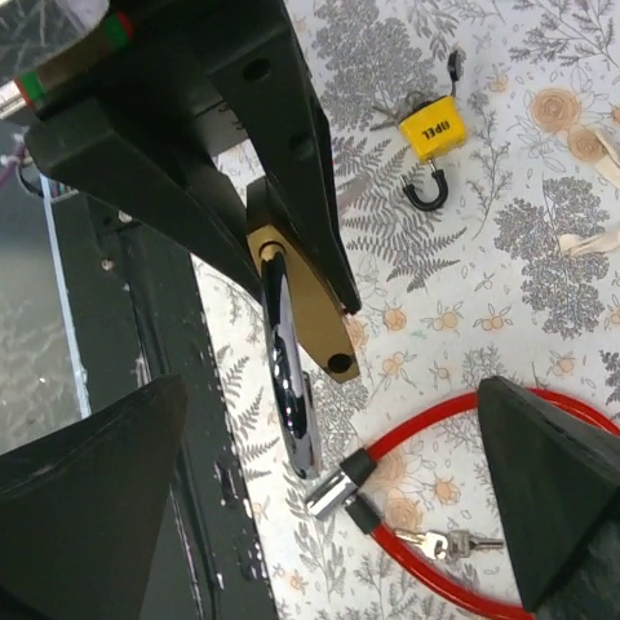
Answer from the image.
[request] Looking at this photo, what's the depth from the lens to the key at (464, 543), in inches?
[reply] 16.4
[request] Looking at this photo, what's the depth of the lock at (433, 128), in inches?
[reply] 17.7
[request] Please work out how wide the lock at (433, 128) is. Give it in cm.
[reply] 4.4
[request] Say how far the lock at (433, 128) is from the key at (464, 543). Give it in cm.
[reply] 32.3
